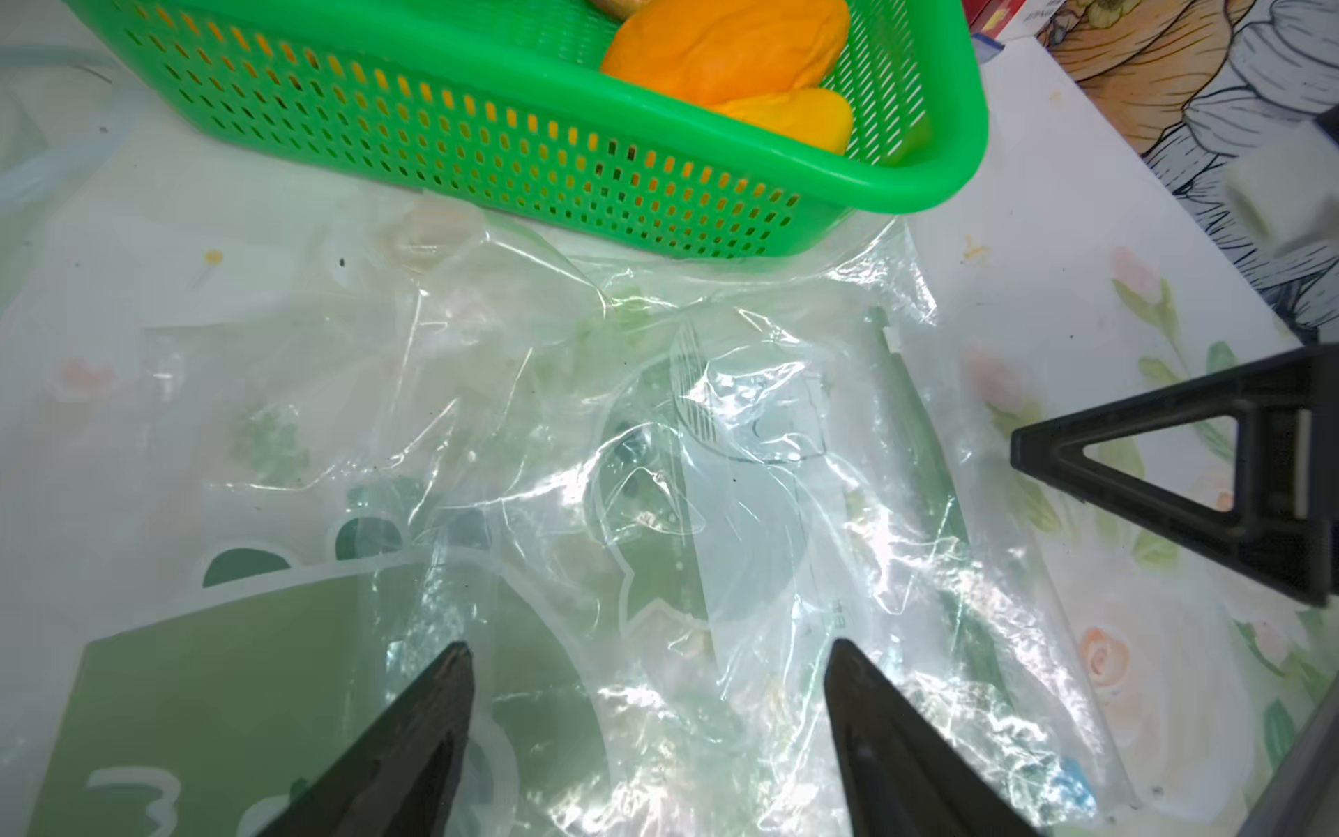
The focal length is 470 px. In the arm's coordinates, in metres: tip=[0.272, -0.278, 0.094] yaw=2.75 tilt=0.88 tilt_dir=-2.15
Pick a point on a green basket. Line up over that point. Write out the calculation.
Green basket: at (508, 145)
Spot straight below the gripper: (604, 642)
Offset right in the picture ~ -0.049 m
Offset up in the picture ~ 0.168 m
Picture right, in the arm's axes = (cos(yaw), sin(yaw)) = (cos(2.75), sin(2.75)) = (-0.924, 0.382)
Picture up, in the arm's axes = (-sin(yaw), cos(yaw)) = (-0.382, -0.924)
Move = offset right * picture right + offset up * picture up = -0.049 * (-0.924, 0.382) + 0.168 * (-0.382, -0.924) = (-0.019, -0.174) m
New position = tip + move = (0.272, -0.278) + (-0.019, -0.174) = (0.253, -0.452) m
Distance to move = sqrt((-0.019)**2 + (-0.174)**2) = 0.175 m
Lined up before moving (within 0.02 m)? 0.175 >= 0.02, so no
